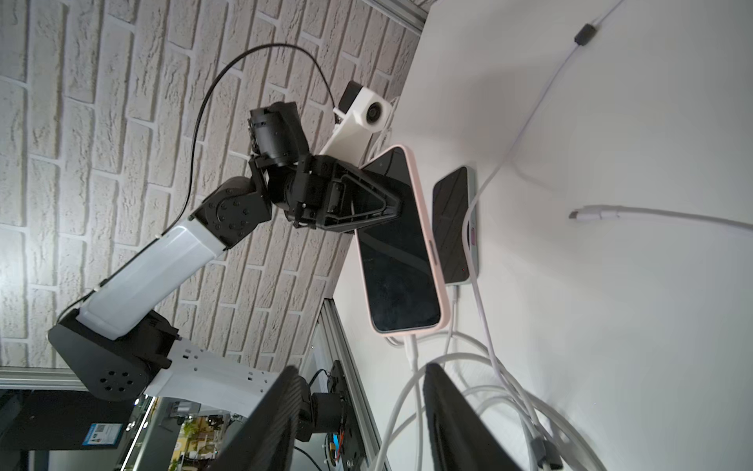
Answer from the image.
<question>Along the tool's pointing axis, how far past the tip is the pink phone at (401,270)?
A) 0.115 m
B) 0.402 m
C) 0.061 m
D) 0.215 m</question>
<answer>A) 0.115 m</answer>
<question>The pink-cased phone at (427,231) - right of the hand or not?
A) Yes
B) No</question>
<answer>A) Yes</answer>
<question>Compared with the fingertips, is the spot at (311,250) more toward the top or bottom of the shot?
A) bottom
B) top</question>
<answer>B) top</answer>
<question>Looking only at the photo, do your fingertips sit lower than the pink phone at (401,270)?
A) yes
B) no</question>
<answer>A) yes</answer>
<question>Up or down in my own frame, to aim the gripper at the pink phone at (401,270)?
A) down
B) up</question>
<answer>A) down</answer>
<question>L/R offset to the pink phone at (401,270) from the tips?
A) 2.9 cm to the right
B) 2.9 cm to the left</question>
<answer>A) 2.9 cm to the right</answer>
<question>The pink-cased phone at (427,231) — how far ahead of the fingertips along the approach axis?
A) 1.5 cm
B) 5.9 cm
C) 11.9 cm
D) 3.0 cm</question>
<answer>C) 11.9 cm</answer>
